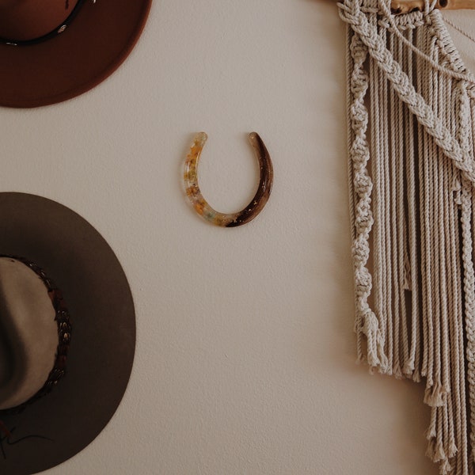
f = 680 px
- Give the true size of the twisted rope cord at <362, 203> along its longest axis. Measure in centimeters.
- It measures roughly 43.3 centimeters.
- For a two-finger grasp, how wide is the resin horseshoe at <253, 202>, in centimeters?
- 12.0 centimeters, roughly.
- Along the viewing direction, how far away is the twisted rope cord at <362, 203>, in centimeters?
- The depth is 89.1 centimeters.
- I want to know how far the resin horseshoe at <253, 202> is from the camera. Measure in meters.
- Depth: 0.927 meters.
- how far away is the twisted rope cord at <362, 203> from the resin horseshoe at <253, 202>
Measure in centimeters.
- It's about 14.6 centimeters.
